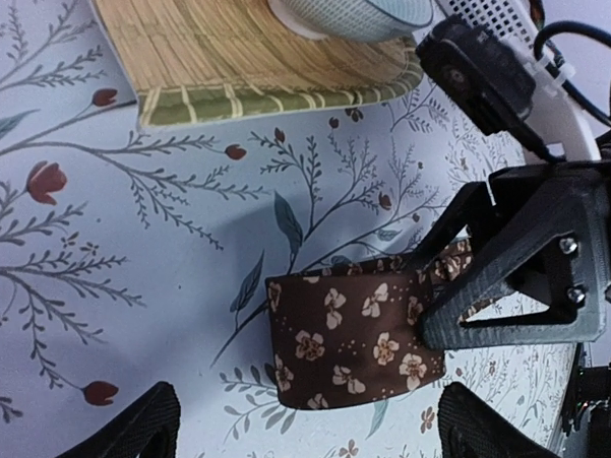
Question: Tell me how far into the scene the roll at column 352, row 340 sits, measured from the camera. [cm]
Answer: Around 11.2 centimeters.

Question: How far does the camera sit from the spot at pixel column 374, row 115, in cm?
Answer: 21.9 centimeters or so.

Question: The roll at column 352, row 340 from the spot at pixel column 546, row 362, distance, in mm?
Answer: The distance is about 406 millimeters.

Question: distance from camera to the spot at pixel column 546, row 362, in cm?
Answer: 35.3 centimeters from the camera.

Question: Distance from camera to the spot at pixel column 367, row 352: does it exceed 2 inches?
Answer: yes

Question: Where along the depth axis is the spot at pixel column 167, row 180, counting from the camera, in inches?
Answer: Estimated at 5.0 inches.

